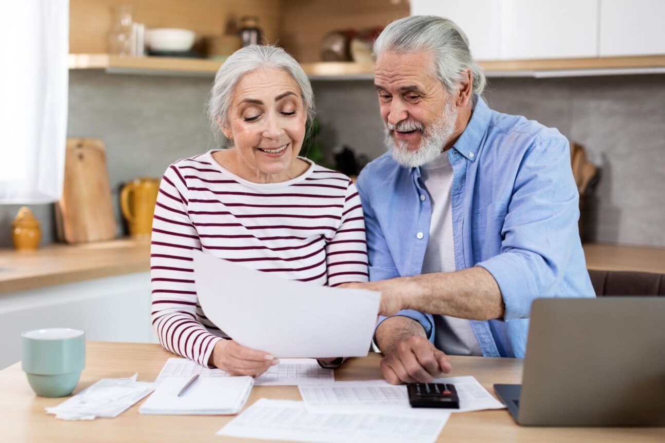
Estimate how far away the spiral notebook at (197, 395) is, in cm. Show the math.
Edges: (149, 395), (249, 395)
Physical size ≈ 15.5 cm
Size in the image = 249 - 149 = 100 px
Focal length ≈ 810 px
Depth = focal length * physical size / size in the image = 810 * 15.5 / 100 = 125.5 cm
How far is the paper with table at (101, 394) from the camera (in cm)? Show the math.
Edges: (46, 411), (156, 385)
Physical size ≈ 17.4 cm
Size in the image = sqrt((156 - 46)^2 + (411 - 385)^2) = 113 px
Depth = focal length * physical size / size in the image = 810 * 17.4 / 113 = 124.7 cm
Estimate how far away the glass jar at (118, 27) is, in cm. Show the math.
Edges: (120, 5), (120, 55)
Physical size ≈ 19.1 cm
Size in the image = 55 - 5 = 50 px
Depth = focal length * physical size / size in the image = 810 * 19.1 / 50 = 309.4 cm
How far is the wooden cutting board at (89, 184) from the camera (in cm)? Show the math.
Edges: (76, 138), (88, 243)
Physical size ≈ 39.8 cm
Size in the image = sqrt((88 - 76)^2 + (243 - 138)^2) = 106 px
Depth = focal length * physical size / size in the image = 810 * 39.8 / 106 = 304.1 cm
